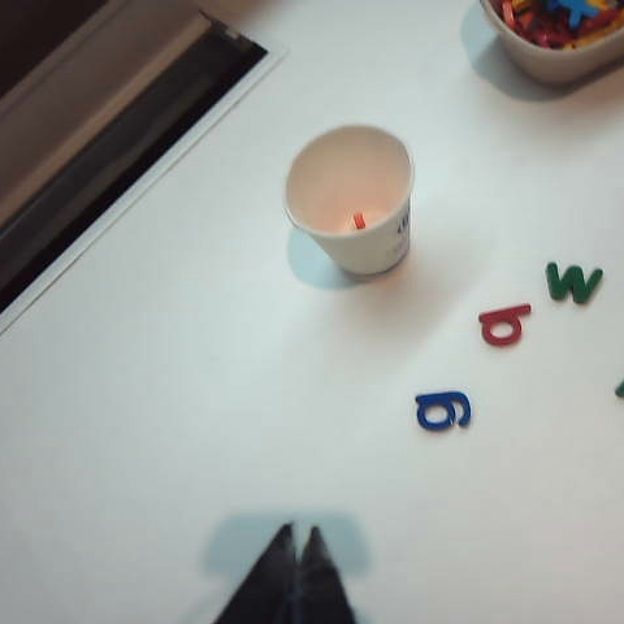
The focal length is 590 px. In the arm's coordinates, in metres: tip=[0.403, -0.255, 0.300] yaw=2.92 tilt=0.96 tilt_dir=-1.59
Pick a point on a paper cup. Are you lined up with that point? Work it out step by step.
Paper cup: at (347, 199)
Going straight down, the gripper lands at: (462, 577)
Error right in the image ≈ -0.056 m
Error up in the image ≈ 0.220 m
Image right, in the arm's axes = (cos(yaw), sin(yaw)) = (cos(2.92), sin(2.92)) = (-0.976, 0.220)
Image up, in the arm's axes = (-sin(yaw), cos(yaw)) = (-0.220, -0.976)
Move = error right × image right + error up × image up = -0.056 × (-0.976, 0.220) + 0.220 × (-0.220, -0.976) = (0.006, -0.227) m
Target = tip + move = (0.403, -0.255) + (0.006, -0.227) = (0.409, -0.482) m
Distance to move = √(0.006² + (-0.227)²) = 0.227 m
Lined up (within 0.02 m)? 0.227 ≥ 0.02, so no
